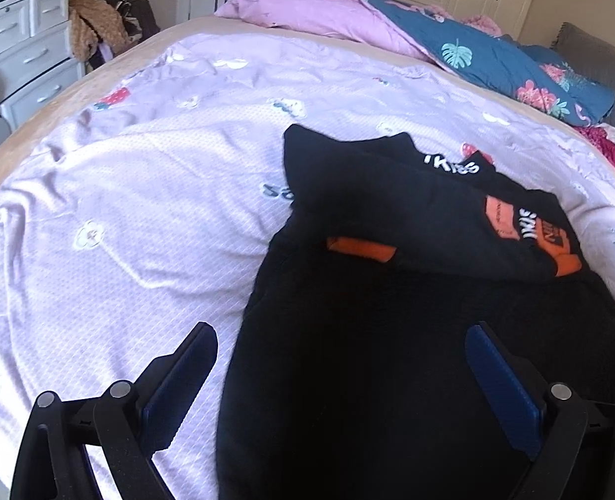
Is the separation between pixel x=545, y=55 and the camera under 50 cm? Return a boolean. false
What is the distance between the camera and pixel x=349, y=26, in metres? ~0.902 m
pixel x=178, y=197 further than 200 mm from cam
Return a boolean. true
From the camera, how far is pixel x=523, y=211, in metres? ~0.304 m
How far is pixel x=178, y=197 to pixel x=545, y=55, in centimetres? ~185.9 cm
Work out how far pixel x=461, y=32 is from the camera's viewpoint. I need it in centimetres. ~79.8 cm
